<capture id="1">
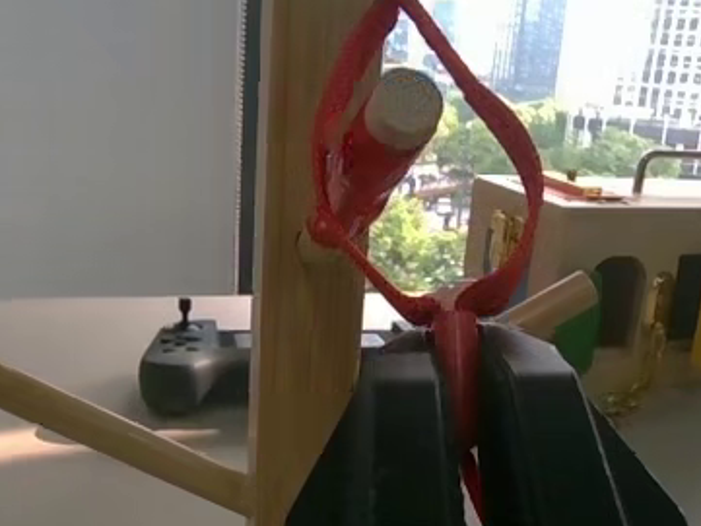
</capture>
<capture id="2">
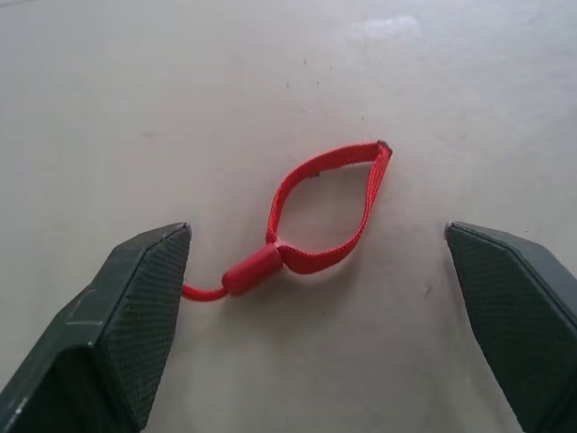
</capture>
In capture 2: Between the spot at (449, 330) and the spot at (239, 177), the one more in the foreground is the spot at (449, 330).
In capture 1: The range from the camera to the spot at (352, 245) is 12.8cm.
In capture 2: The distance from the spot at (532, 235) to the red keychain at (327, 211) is 5.7cm.
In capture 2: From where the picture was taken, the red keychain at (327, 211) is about 11.3cm away.
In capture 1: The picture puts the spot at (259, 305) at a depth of 15.6cm.
